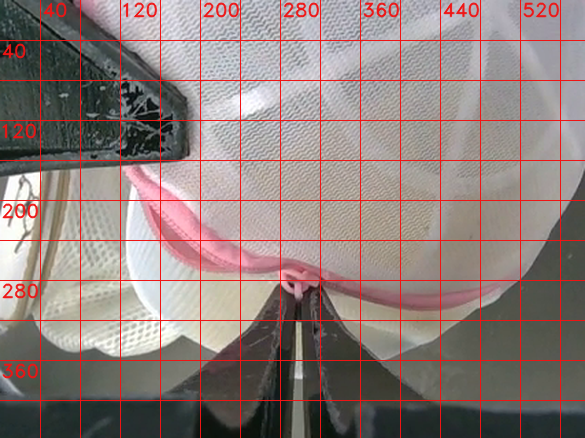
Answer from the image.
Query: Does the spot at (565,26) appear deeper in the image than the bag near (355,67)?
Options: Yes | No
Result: Yes
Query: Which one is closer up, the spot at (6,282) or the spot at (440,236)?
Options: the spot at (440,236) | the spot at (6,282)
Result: the spot at (440,236)
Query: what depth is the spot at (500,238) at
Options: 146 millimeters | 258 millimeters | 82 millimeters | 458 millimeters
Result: 146 millimeters
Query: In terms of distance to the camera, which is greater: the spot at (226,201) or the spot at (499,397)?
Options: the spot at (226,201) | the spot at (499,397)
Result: the spot at (499,397)
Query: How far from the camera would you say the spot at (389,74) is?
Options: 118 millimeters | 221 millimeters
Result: 118 millimeters
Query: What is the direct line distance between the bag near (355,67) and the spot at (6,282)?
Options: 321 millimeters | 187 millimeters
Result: 321 millimeters
